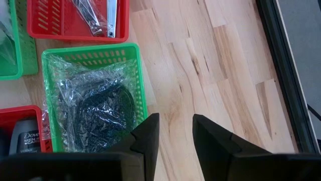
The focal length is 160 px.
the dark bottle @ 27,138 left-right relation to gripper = Left.
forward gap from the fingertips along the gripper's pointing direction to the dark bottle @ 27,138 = 76 millimeters.
